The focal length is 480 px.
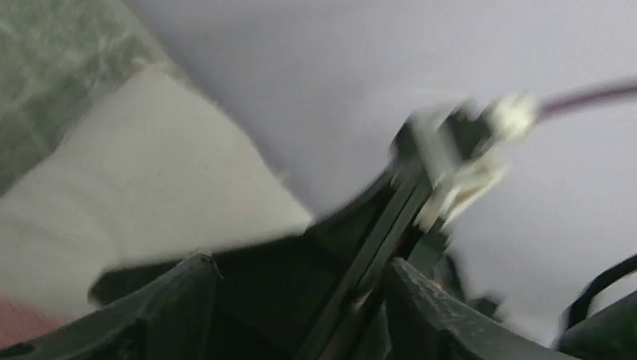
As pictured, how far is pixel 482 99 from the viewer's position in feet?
1.507

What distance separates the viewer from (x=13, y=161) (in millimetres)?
355

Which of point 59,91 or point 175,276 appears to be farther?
point 59,91

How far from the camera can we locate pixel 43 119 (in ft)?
1.268

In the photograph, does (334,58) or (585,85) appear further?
(334,58)

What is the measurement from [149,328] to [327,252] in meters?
0.083

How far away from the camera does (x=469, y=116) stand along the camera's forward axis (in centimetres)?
22.0

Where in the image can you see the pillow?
(138, 173)

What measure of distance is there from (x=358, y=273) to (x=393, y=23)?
0.343 metres

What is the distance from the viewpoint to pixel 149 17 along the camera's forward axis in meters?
0.536

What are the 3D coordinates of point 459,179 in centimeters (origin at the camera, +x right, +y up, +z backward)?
(6.1, 0.0, -20.6)

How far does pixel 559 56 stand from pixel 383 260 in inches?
13.37

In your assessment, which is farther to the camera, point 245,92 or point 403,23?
point 245,92

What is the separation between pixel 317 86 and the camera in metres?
0.513

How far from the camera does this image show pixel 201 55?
21.38 inches

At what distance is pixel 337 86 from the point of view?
0.505 meters

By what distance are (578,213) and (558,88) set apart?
14.0 centimetres

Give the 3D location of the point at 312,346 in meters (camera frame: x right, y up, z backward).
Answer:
(-0.002, -0.056, -0.156)
